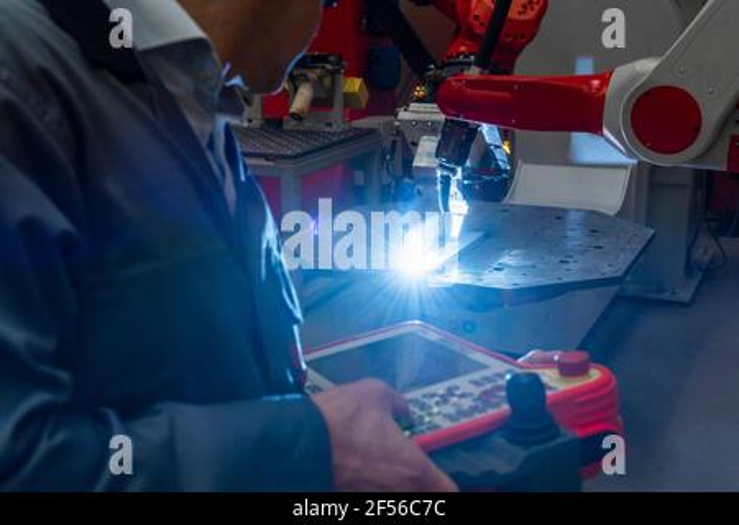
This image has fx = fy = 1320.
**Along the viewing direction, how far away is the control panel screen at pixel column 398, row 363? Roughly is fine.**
Its depth is about 1257 millimetres.

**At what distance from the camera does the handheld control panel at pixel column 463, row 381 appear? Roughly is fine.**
Its depth is about 1188 millimetres.

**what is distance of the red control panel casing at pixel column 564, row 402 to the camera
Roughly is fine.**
1180 millimetres or so.

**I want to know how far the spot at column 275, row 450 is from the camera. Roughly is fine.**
Roughly 1059 millimetres from the viewpoint.

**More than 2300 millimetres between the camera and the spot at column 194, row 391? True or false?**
False

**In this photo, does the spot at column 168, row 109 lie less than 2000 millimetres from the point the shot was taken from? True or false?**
True

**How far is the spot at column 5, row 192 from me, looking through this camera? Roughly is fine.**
I'd estimate 991 millimetres.

